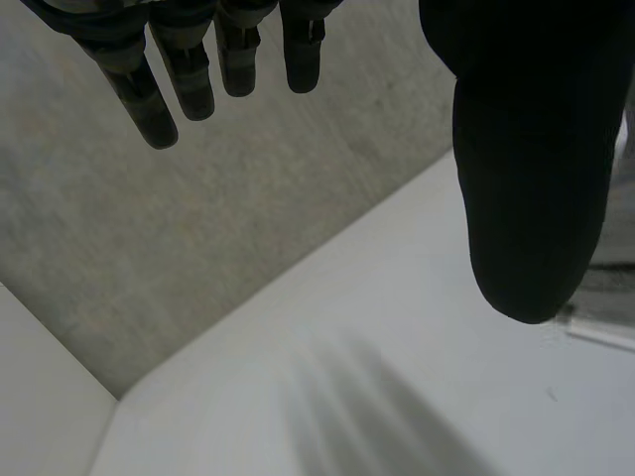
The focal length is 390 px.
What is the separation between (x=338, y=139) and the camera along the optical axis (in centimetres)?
69.6

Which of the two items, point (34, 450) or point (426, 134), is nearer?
point (34, 450)

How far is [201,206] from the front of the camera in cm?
64.6

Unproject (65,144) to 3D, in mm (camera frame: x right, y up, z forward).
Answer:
(-376, 145, 575)

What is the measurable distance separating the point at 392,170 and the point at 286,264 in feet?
0.873

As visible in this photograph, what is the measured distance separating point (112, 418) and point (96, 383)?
0.073 meters

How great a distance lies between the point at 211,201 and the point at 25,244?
28.2 centimetres

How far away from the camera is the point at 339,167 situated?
705 millimetres

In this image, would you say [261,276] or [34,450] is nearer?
[34,450]

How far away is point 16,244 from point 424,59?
747 millimetres

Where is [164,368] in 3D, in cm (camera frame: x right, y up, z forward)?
(-24.7, -20.4, 62.2)

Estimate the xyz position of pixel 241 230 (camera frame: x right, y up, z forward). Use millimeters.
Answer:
(-132, 19, 671)

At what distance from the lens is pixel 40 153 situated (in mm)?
568

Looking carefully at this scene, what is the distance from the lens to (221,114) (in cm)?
63.1

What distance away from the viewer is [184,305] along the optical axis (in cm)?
66.4

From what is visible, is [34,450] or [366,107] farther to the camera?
[366,107]

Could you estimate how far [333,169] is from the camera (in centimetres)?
70.2

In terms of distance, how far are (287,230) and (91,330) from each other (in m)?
0.360

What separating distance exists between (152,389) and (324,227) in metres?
0.382

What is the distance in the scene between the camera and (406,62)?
2.326 ft

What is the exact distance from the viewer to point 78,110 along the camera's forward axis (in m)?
0.573
